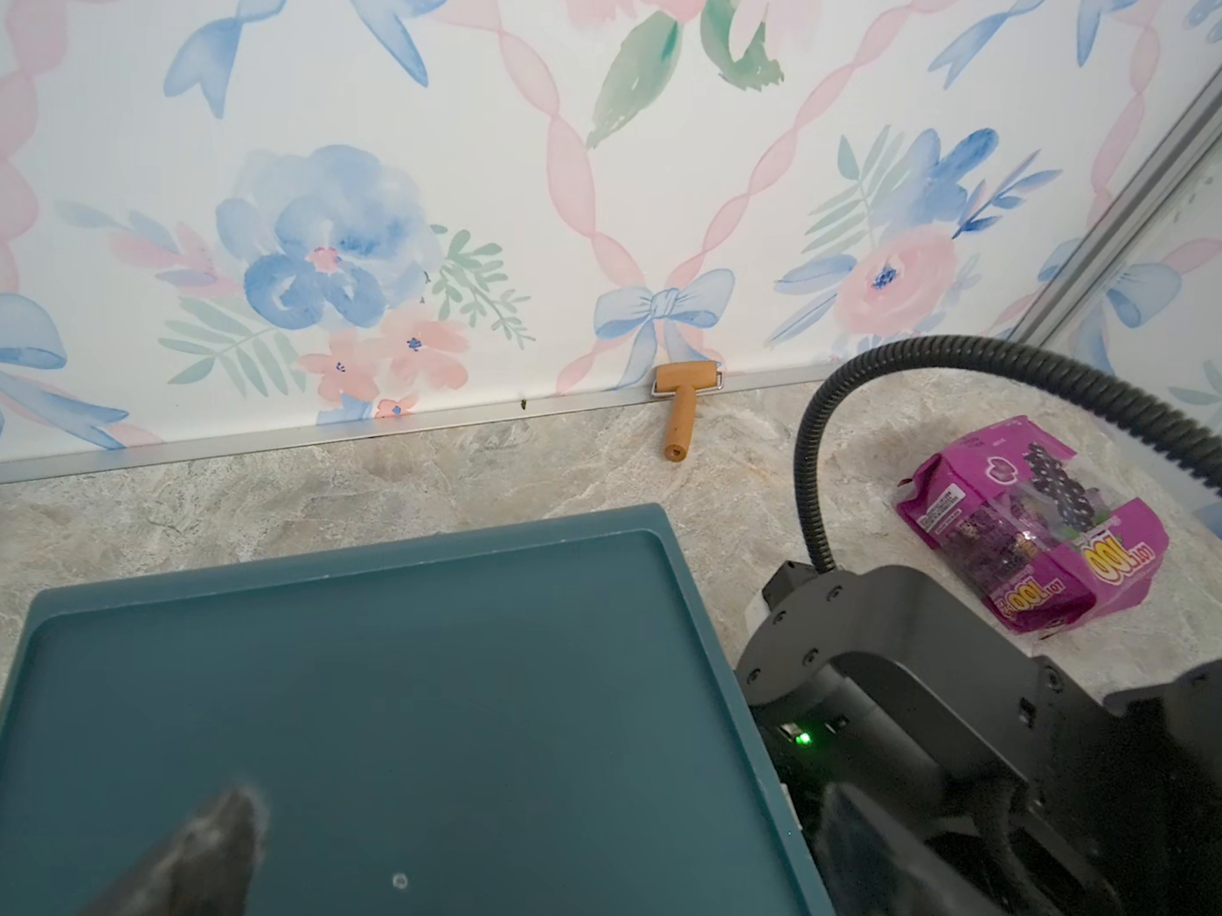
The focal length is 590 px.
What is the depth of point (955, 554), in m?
0.485
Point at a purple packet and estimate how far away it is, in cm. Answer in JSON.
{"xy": [1057, 548], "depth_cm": 43.3}
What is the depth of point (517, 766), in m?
0.160
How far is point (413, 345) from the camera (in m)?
0.519
